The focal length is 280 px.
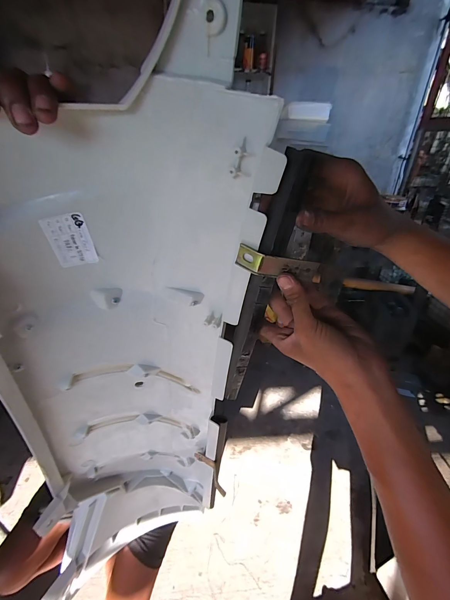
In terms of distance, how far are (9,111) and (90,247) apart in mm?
133

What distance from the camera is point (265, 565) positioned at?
106.2cm

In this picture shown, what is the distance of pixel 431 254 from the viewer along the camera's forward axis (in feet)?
0.99

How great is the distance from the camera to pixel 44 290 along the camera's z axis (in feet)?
1.04

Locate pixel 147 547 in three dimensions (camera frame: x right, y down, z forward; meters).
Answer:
(-0.206, 0.654, 0.751)

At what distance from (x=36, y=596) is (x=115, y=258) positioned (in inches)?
60.77

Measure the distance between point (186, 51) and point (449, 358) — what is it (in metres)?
2.22

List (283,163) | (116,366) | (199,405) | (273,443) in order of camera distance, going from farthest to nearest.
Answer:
1. (273,443)
2. (199,405)
3. (116,366)
4. (283,163)

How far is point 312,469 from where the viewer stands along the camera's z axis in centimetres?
134.5

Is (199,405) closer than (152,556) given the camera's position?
Yes

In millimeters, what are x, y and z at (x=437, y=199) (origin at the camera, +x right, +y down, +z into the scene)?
(1384, -656, 1852)

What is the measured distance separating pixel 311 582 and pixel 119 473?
92.3 centimetres

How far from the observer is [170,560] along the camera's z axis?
3.497 feet

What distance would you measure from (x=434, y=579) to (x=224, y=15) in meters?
0.42

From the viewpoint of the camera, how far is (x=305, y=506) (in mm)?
1226

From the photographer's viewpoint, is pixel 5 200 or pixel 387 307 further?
pixel 387 307

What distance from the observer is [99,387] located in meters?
0.43

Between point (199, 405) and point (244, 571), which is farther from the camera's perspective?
point (244, 571)

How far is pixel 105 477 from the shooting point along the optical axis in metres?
0.60

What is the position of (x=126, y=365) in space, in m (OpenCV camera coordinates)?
(-0.147, 0.097, 0.424)

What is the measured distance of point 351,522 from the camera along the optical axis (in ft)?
3.87

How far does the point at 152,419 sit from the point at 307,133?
221.2cm

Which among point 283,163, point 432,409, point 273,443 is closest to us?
point 283,163
